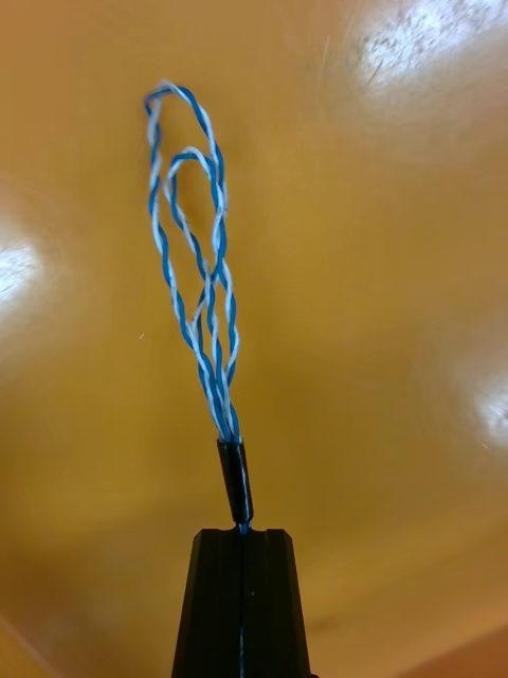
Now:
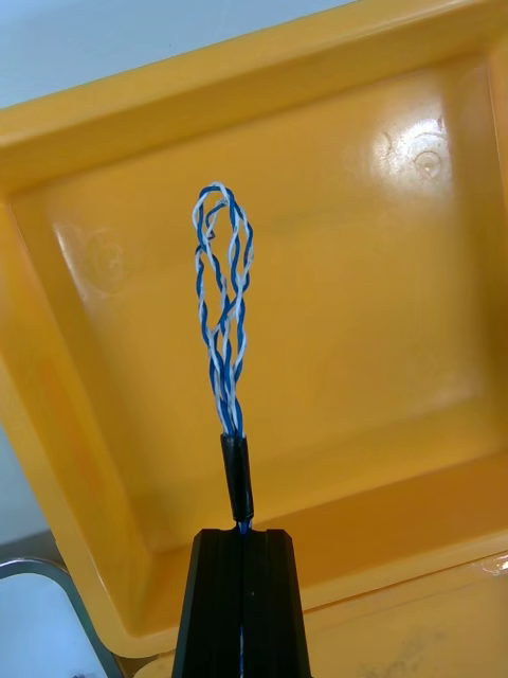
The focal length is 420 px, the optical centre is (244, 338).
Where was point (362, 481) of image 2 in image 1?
out of view
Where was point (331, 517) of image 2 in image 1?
out of view
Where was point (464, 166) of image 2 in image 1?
out of view
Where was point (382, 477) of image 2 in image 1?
out of view
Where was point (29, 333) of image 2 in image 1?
out of view
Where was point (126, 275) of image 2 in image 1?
out of view
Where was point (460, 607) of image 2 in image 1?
out of view
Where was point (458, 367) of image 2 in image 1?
out of view
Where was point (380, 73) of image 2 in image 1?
out of view
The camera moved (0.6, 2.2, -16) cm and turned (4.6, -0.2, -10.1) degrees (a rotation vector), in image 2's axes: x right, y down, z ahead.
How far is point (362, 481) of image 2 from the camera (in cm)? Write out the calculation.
In image 1: out of view, so can't triangulate
Estimated depth: about 30.9 cm
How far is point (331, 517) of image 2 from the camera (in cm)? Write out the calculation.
In image 1: out of view, so can't triangulate
Estimated depth: about 29.8 cm
